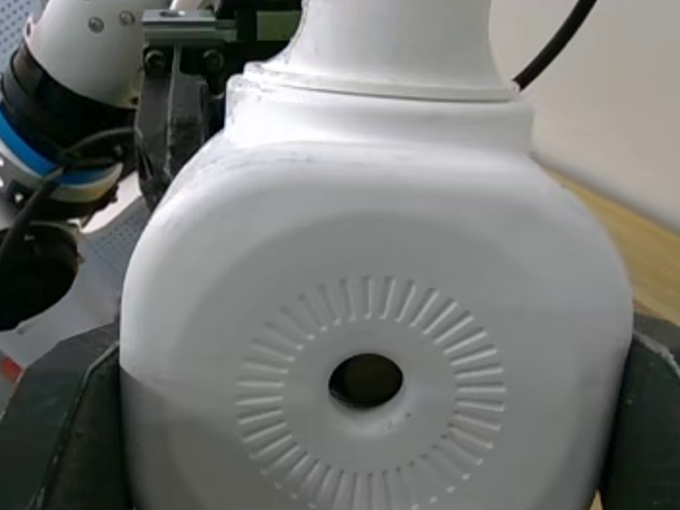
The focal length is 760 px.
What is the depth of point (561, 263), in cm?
7.9
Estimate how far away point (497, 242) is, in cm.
7.8
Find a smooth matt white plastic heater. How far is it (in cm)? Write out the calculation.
Position in the image: (375, 319)
Edges: (130, 271), (630, 304)
Size in the image = √((630 - 130)² + (304 - 271)²) = 501 px
Actual size ≈ 5.5 cm
Depth = focal length × actual size / size in the image = 760 × 5.5 / 501 = 8.3 cm
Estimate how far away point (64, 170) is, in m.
0.32
